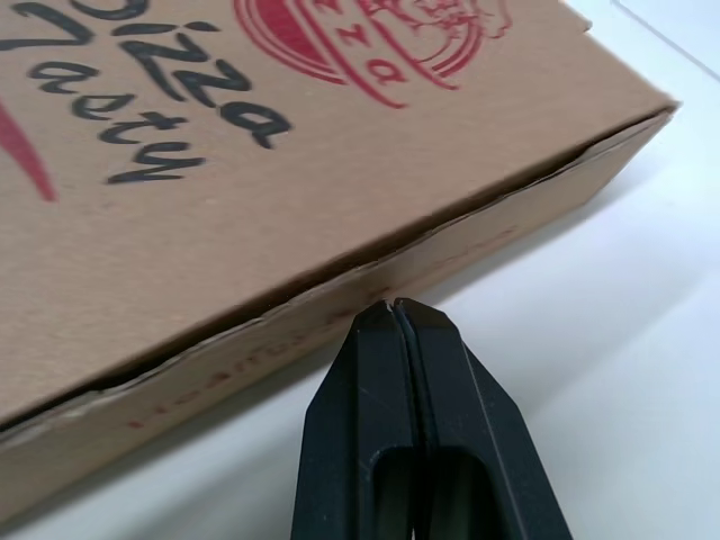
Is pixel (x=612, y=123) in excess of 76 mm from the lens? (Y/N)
Y.

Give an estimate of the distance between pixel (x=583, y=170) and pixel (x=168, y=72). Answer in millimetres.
104 mm.

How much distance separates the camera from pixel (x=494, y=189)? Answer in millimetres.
96 mm.

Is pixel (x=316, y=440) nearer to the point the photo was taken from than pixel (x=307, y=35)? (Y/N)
Y.

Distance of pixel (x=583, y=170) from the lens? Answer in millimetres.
115 mm.

